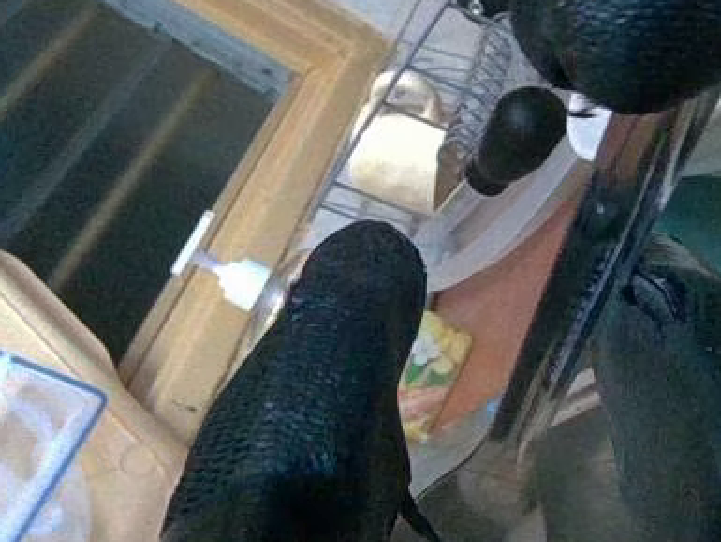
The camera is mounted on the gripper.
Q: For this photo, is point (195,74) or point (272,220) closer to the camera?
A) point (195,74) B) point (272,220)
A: B
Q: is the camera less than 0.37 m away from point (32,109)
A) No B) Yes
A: A
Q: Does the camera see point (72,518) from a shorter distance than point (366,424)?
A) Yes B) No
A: B
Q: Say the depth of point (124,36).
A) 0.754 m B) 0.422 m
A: A
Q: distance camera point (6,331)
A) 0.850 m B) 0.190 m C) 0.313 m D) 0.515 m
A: D
